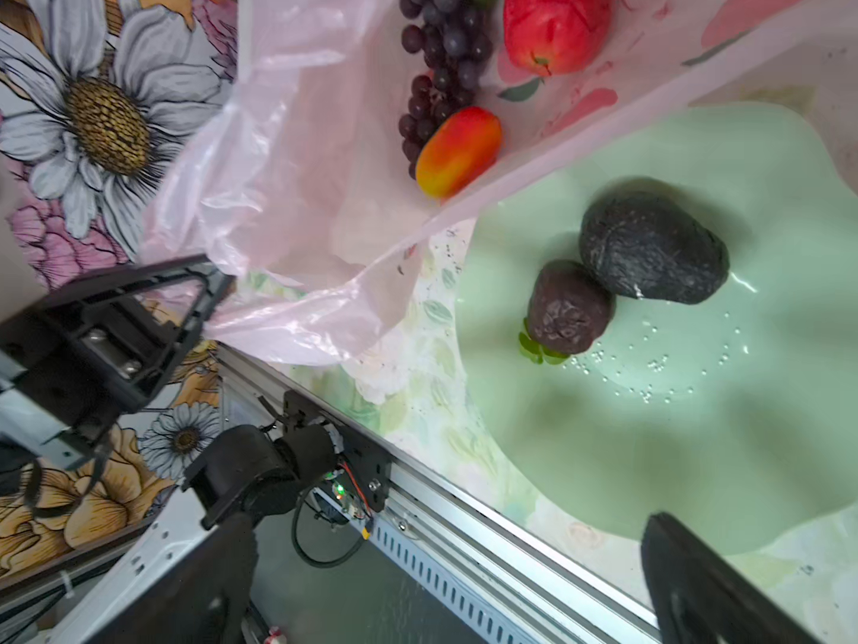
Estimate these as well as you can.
Relative to my fingertips, how far to the side is the glossy red fruit @ (558,6)? I need it in centimeters. Roughly is fine.
right 7
Relative to my fingertips, how far to the side is the pale green scalloped dish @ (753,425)? I need it in centimeters. Roughly is fine.
right 17
Relative to my fingertips, how far to the side is the dark brownish fruit @ (569,307)? I need it in centimeters. Roughly is fine.
right 8
Give the distance from the end effector fingertips to the orange-red fruit @ (459,150). I need it in centimeters. Roughly is fine. Just the number.
26
In the wrist camera's image, what's the vertical gap between the glossy red fruit @ (558,6) and the gripper's pointing direction? I need it in centimeters. Roughly is fine.
up 13
What advance is still needed to bring the fingertips level with the pale green scalloped dish? I need it in centimeters. Roughly is fine. Just the number.
11
How much approach distance remains between the fingertips and the glossy red fruit @ (558,6)? I need it in centimeters. Roughly is fine. Just the number.
21
